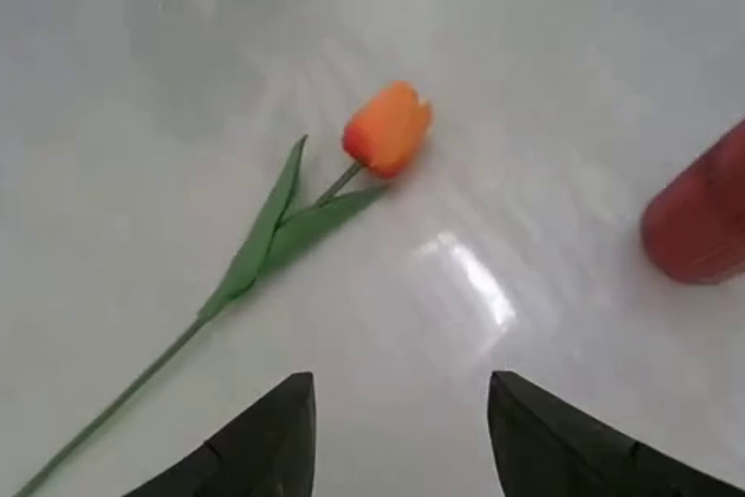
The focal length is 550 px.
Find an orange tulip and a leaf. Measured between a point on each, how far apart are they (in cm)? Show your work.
Orange tulip: pixel (386, 128), depth ≈ 25.8 cm
Leaf: pixel (249, 259), depth ≈ 27.1 cm
Gap in the image plane ≈ 9.1 cm
Depth gap = 27.1 − 25.8 = 1.3 cm
Straight-line distance = √(gap in the image plane² + depth gap²) = √(9.1² + 1.3²) = 9.2 cm
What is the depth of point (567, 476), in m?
0.074
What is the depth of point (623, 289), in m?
0.258
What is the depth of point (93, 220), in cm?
30.0
